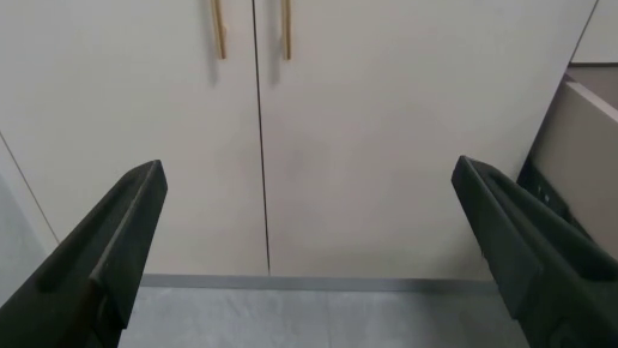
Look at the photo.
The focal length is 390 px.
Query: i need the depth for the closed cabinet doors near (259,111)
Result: 56 cm
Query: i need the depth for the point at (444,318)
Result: 83 cm
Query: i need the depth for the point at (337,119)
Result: 57 cm
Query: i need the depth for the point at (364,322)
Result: 82 cm
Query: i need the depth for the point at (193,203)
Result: 65 cm
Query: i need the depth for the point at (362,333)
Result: 80 cm
